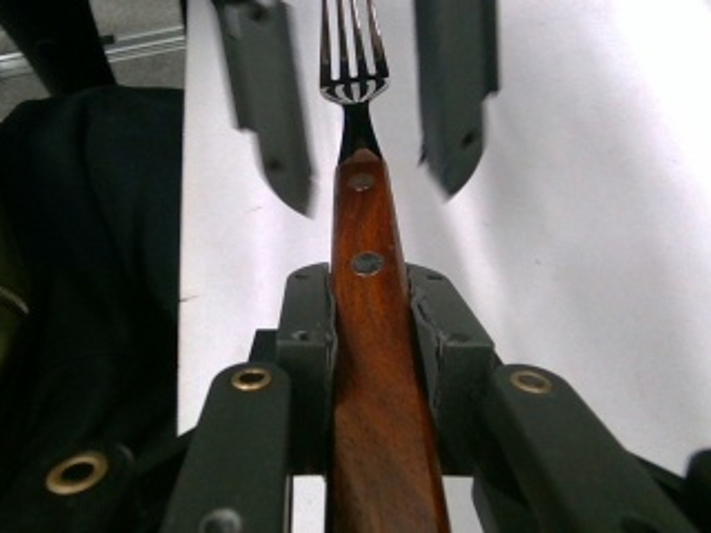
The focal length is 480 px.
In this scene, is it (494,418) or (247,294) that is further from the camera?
(247,294)

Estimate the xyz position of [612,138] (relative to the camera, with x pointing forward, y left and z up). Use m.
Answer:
(0.194, -0.098, 0.049)

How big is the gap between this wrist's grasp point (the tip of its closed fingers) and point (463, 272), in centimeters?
7.3

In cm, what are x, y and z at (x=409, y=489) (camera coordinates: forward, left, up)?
(6.4, -0.7, -2.9)

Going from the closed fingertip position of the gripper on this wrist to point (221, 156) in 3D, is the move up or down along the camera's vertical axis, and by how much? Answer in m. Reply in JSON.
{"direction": "up", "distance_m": 0.053}

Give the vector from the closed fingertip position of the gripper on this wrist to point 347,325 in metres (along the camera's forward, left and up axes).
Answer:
(-0.027, 0.001, -0.004)

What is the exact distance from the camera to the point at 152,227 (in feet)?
0.883

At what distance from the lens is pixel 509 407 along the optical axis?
0.210 ft

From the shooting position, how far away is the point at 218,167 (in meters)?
0.200

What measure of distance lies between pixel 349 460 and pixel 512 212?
138 millimetres

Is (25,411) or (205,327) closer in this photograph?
(205,327)

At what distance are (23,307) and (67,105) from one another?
14.6 cm

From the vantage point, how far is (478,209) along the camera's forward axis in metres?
0.184

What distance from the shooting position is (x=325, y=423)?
0.075m

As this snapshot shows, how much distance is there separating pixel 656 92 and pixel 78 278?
288 millimetres

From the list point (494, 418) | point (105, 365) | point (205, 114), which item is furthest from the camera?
point (105, 365)

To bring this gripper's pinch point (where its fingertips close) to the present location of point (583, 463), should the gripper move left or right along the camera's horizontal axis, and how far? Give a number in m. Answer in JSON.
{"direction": "right", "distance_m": 0.025}

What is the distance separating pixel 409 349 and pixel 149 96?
30.1 centimetres

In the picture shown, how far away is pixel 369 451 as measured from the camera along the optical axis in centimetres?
6.8

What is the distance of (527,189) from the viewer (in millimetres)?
187

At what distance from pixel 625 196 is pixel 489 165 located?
0.160 feet

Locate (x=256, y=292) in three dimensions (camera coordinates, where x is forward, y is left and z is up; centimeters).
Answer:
(17.5, 3.6, -0.9)

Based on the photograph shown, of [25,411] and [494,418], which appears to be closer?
[494,418]

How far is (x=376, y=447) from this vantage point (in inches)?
2.68

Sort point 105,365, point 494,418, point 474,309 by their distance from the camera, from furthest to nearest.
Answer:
point 105,365 > point 474,309 > point 494,418

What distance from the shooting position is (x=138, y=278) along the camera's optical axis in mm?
261

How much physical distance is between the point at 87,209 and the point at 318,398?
254 mm
